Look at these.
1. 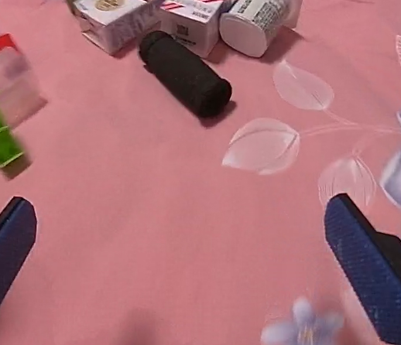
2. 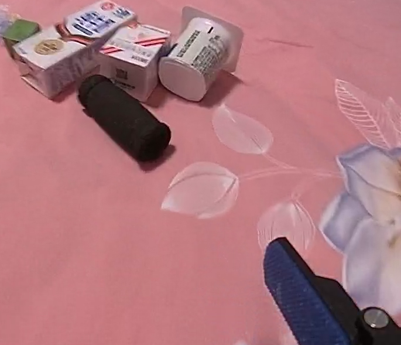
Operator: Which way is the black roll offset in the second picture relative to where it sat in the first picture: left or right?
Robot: left
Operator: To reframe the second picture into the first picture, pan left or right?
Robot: left
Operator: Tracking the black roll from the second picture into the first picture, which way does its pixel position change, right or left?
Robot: right
